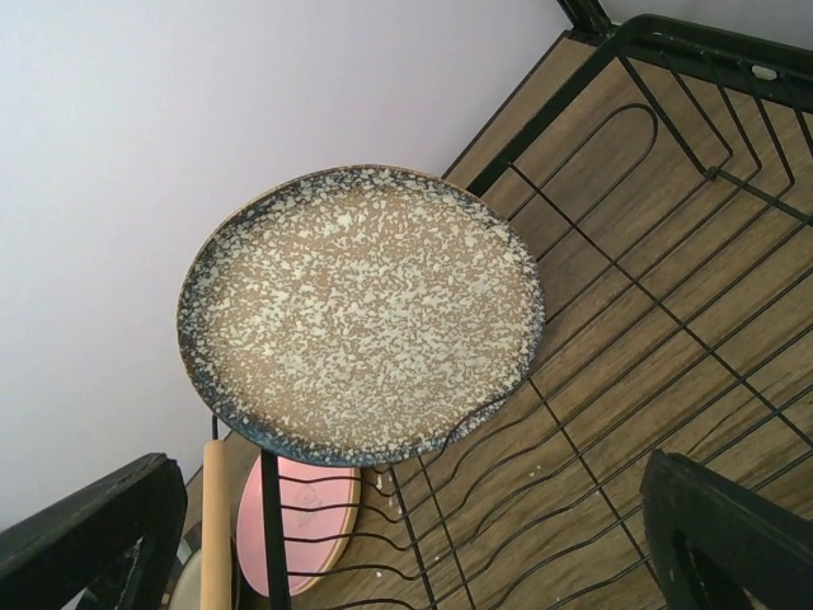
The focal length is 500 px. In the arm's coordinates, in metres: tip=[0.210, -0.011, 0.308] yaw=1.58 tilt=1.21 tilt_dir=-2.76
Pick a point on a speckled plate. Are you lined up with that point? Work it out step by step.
Speckled plate: pixel (360, 311)
Where the gripper would land, going straight down: (796, 598)
Error right in the picture: about -0.176 m
Error up in the picture: about 0.187 m
Picture right, in the arm's axes = (cos(yaw), sin(yaw)) = (cos(1.58), sin(1.58)) = (-0.009, 1.000)
Picture up, in the arm's axes = (-sin(yaw), cos(yaw)) = (-1.000, -0.009)
Move = error right * picture right + error up * picture up = -0.176 * (-0.009, 1.000) + 0.187 * (-1.000, -0.009) = (-0.185, -0.178) m
Target = tip + move = (0.210, -0.011) + (-0.185, -0.178) = (0.025, -0.189) m
Distance to move = sqrt((-0.185)^2 + (-0.178)^2) = 0.257 m
Lined up (within 0.02 m)? 0.257 >= 0.02, so no
